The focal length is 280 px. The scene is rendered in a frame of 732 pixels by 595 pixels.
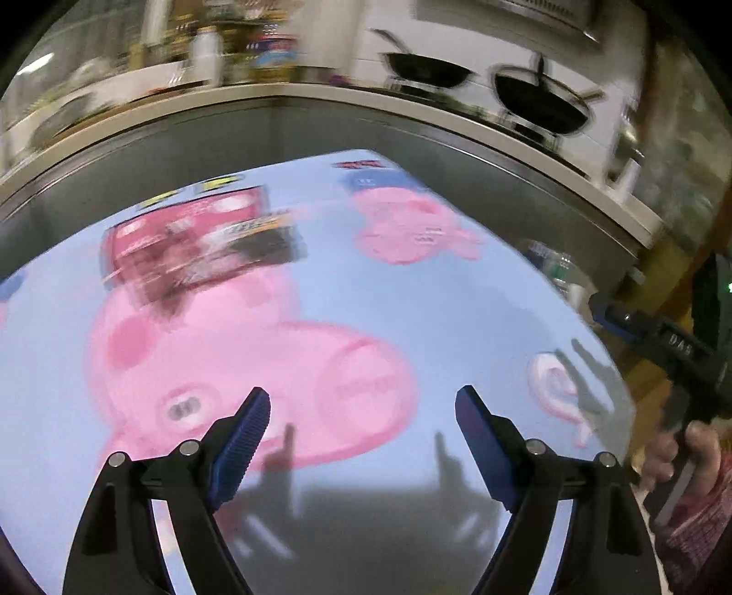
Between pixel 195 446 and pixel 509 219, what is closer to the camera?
pixel 195 446

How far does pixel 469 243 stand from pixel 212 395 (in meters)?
0.308

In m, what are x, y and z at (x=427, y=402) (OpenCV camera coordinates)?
(0.045, 0.059, 0.178)

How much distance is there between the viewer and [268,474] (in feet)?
0.424

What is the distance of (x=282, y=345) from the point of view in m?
0.183

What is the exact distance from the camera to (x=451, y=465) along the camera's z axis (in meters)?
0.153

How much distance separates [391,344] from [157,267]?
21.5 centimetres

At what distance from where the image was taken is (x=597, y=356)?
0.243 metres

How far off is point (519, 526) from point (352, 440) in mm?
120

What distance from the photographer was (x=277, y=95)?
2.169 feet

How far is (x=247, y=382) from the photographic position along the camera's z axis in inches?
6.31

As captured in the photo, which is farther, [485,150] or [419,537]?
[485,150]

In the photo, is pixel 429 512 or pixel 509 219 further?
pixel 509 219

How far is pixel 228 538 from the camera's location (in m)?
0.099

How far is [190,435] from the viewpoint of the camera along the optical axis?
5.10 inches

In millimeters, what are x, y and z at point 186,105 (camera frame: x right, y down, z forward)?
(-429, -513, 441)

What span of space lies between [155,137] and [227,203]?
468 millimetres

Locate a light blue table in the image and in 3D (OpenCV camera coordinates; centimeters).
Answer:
(457,320), at (8.3, 0.5, 23.1)
